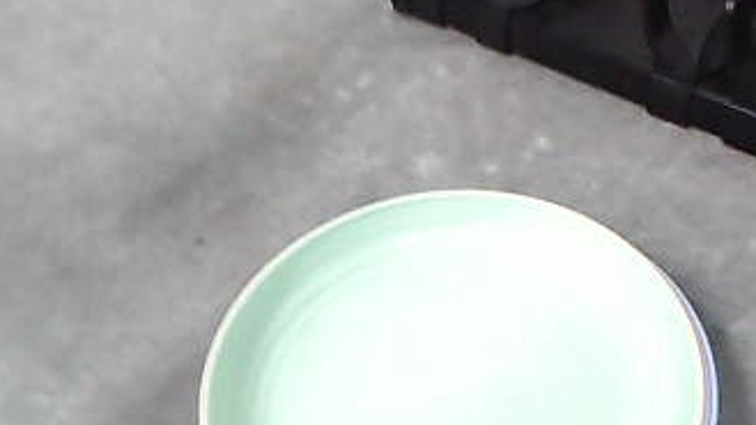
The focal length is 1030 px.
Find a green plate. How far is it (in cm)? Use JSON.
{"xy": [451, 396], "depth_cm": 44.4}
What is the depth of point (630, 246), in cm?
44.0
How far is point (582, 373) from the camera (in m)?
0.435
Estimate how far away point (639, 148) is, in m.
0.516
